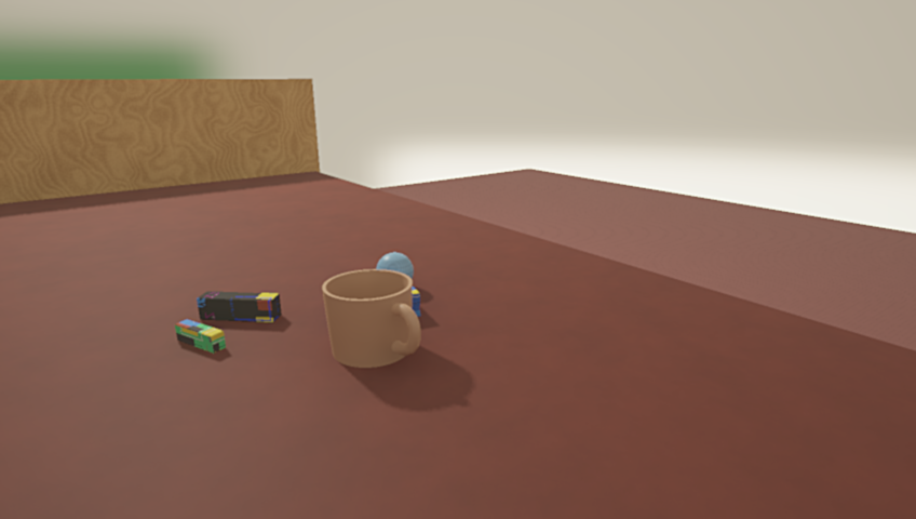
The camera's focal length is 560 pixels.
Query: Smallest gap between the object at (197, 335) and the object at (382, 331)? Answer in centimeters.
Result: 9.7
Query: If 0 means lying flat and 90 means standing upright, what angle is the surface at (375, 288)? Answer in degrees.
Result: 87
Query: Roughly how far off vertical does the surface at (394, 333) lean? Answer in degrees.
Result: 4
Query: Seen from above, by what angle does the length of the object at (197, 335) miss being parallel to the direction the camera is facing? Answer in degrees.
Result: 60
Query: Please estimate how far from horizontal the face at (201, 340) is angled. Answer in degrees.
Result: 89
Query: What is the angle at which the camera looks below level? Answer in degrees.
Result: 18
